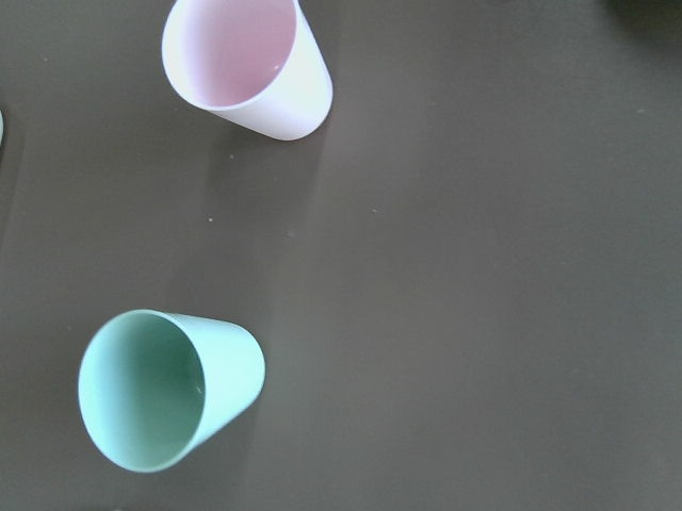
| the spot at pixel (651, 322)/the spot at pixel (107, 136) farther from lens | spot at pixel (107, 136) |
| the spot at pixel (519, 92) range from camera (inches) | 10.8 |
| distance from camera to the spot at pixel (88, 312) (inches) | 13.8 |
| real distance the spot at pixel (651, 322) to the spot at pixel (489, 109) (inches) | 5.5 |
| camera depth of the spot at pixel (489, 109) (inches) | 10.9 |
